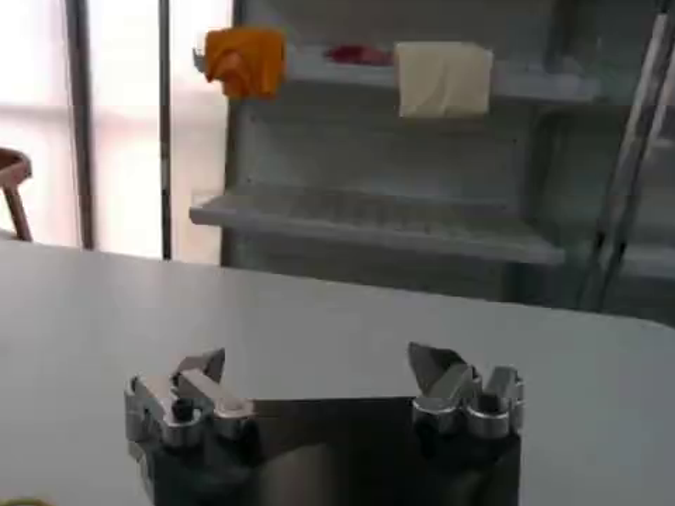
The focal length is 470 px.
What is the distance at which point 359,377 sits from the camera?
389 millimetres

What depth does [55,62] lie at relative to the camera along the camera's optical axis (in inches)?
68.25

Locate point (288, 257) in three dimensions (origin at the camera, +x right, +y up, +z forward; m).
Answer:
(-0.162, -0.017, 1.526)

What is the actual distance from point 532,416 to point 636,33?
3.496ft

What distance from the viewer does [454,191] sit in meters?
1.453

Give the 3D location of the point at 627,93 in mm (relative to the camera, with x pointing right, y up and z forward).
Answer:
(570, 314, 950)

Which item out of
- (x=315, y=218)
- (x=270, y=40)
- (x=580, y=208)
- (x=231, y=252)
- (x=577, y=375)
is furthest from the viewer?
(x=231, y=252)

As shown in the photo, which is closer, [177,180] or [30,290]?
[30,290]

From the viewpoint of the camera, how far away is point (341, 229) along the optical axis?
1125mm

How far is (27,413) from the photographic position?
0.982ft

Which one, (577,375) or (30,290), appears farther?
(30,290)

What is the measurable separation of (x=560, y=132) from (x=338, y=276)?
0.769m

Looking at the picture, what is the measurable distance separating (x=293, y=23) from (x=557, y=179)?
0.895 m

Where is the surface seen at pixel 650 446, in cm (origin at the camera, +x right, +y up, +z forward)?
(22.4, -13.9, 34.3)

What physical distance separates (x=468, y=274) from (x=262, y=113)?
2.671 ft

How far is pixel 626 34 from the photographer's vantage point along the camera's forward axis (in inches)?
42.61

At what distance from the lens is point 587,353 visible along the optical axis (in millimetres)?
473

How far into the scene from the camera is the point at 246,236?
4.985 ft

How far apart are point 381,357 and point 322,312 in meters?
0.103

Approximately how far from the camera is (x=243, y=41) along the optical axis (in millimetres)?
1029

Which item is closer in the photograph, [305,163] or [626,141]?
[626,141]

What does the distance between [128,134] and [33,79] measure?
0.459 meters

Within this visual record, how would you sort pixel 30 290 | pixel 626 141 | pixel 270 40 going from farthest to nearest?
pixel 270 40 > pixel 626 141 > pixel 30 290
